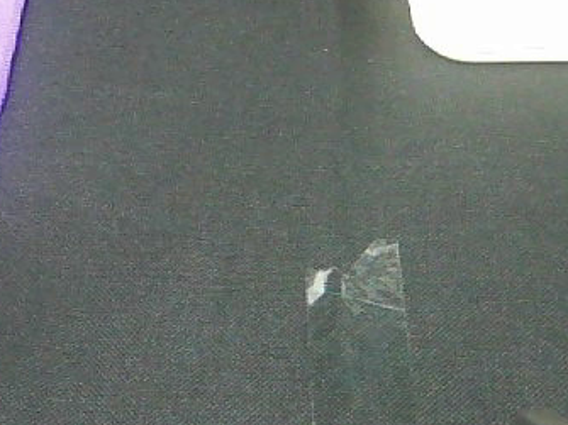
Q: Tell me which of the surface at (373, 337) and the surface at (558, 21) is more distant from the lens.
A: the surface at (558, 21)
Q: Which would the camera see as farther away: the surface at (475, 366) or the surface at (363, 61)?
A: the surface at (363, 61)
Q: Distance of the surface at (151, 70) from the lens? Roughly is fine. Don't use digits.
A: forty-six centimetres
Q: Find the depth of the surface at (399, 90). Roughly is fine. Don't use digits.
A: forty-six centimetres
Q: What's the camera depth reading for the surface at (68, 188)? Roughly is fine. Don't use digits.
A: forty-one centimetres
